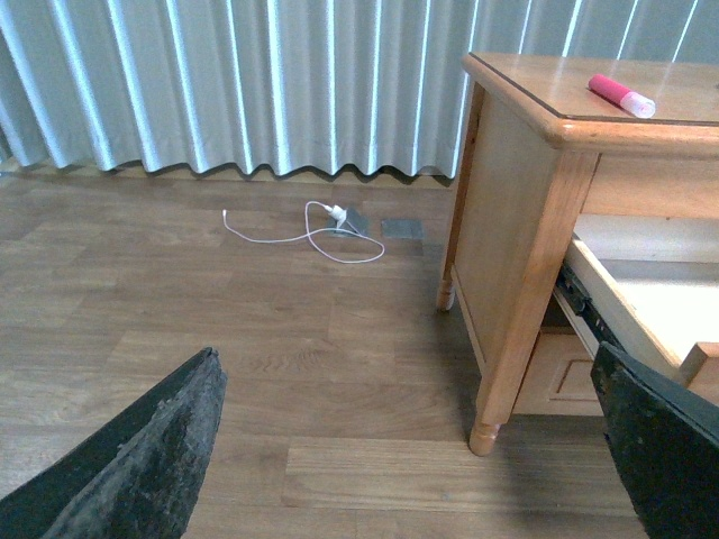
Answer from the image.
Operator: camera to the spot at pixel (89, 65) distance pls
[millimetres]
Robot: 1393 mm
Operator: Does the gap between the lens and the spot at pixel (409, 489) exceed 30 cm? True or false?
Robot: true
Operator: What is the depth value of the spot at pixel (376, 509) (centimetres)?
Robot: 61.4 cm
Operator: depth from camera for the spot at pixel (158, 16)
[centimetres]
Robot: 130.5 cm
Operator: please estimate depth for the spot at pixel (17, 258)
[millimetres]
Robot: 1113 mm
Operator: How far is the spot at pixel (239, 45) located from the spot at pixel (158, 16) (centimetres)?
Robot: 24.0 cm
